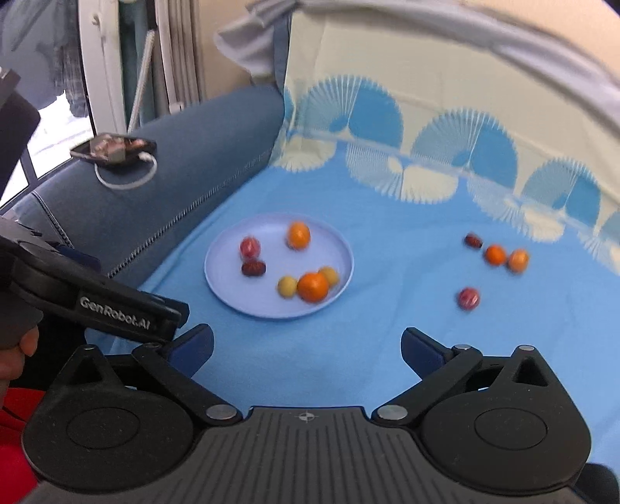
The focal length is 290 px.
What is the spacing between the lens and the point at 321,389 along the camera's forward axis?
0.908 ft

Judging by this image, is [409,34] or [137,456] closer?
[137,456]

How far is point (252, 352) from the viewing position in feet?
1.00

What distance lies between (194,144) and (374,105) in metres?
0.42

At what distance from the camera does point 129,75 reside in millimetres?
691

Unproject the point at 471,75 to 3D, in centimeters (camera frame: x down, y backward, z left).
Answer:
(-42.3, -48.8, -37.5)

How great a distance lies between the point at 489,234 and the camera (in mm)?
473

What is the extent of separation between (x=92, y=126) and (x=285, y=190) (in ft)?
3.05

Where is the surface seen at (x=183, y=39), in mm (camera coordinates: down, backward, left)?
(-786, -742, 444)

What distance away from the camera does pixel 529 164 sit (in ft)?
1.72

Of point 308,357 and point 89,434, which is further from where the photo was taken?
point 308,357

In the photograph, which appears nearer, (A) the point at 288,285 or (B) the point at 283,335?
(B) the point at 283,335

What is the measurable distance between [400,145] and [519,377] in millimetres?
655

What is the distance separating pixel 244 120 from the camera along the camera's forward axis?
1.768 ft

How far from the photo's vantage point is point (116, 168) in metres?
0.31

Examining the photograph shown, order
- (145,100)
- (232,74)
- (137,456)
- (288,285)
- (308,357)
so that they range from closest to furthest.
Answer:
1. (137,456)
2. (308,357)
3. (288,285)
4. (145,100)
5. (232,74)

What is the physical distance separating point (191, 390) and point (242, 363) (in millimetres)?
247

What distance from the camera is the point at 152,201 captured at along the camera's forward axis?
1.174 ft

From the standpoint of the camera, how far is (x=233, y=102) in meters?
0.56

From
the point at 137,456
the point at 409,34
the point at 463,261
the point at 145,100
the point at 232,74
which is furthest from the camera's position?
the point at 232,74

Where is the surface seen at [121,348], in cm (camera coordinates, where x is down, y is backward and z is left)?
(10.7, -28.3, 22.3)

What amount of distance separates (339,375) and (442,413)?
251mm

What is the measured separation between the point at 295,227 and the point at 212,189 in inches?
7.00
